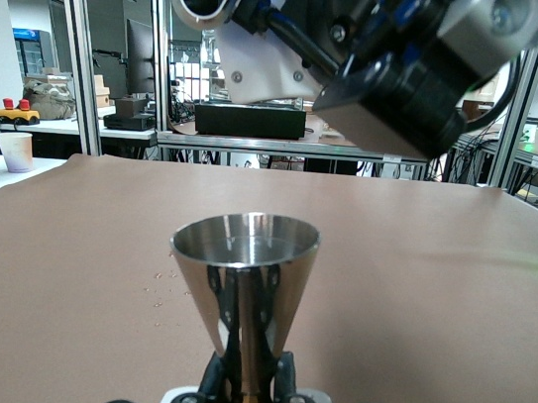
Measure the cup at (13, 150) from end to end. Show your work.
Actual span ~ 9.3 cm
Opposite edges: (13, 133), (15, 172)
Apparent span = sqrt((15 - 13)**2 + (172 - 133)**2) = 39 px
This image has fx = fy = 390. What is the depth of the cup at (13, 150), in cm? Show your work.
Distance from the camera = focal length * actual span / apparent span = 390 * 9.3 / 39 = 93.0 cm
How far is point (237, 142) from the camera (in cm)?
165.0
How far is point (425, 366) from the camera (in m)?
0.360
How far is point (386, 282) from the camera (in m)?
0.513
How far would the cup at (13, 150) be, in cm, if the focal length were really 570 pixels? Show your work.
Distance from the camera = focal length * actual span / apparent span = 570 * 9.3 / 39 = 135.9 cm
